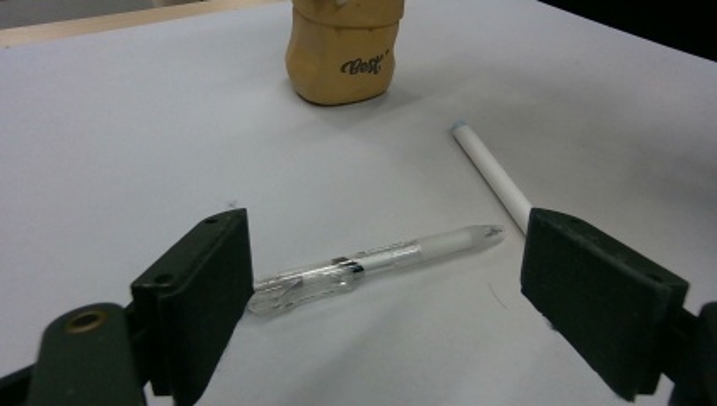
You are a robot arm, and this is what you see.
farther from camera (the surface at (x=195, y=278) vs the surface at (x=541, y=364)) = The surface at (x=541, y=364).
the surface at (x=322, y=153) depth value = 24.0 centimetres.
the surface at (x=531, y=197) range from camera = 23.0 centimetres.
